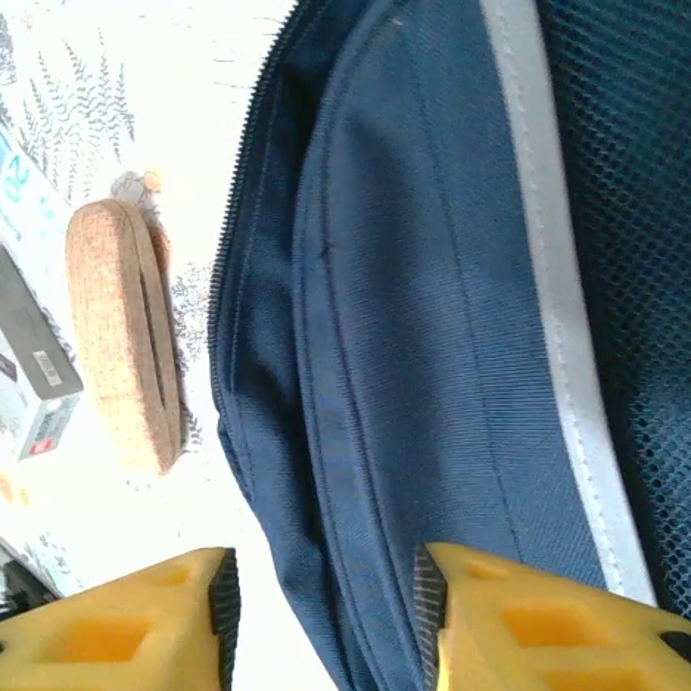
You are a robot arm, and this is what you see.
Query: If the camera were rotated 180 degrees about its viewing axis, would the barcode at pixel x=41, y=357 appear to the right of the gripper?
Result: yes
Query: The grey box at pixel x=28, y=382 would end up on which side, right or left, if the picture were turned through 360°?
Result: left
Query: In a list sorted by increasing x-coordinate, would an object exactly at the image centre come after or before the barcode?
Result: after
